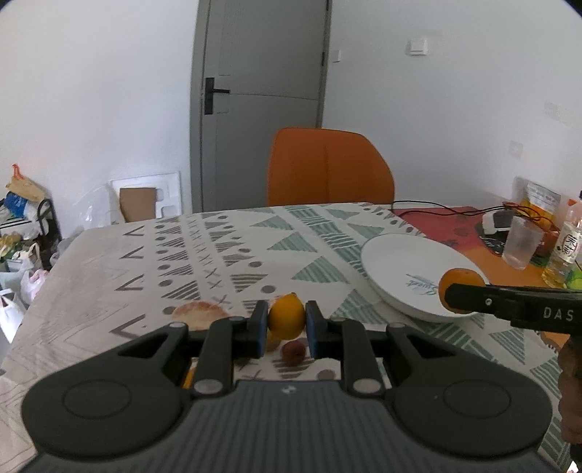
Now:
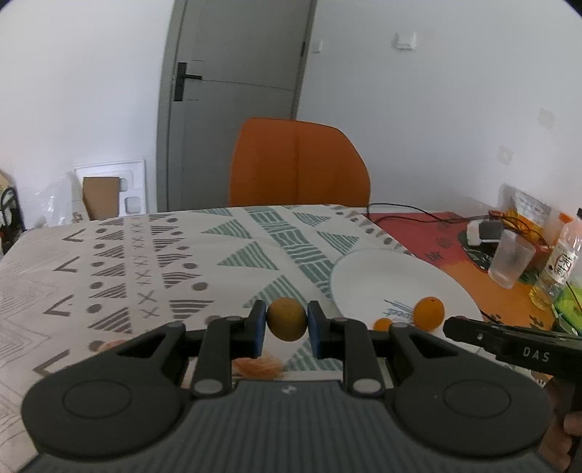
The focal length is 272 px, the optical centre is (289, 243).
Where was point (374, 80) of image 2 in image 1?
[392, 86]
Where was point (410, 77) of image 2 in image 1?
[425, 81]
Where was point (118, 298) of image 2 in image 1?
[186, 274]
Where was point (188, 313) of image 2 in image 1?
[247, 284]
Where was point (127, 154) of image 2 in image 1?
[161, 165]
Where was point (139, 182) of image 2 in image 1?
[174, 192]
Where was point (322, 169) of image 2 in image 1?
[349, 172]
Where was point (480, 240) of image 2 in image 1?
[495, 229]
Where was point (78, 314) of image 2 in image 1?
[150, 288]
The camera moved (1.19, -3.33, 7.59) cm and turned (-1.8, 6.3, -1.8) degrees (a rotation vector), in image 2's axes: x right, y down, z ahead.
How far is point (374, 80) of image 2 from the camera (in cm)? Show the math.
In image 1: (392, 86)
Lens distortion: too large to triangulate
Depth by eye ≈ 105.2 cm
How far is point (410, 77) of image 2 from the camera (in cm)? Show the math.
In image 1: (425, 81)
Lens distortion: too large to triangulate
Depth by eye ≈ 87.5 cm
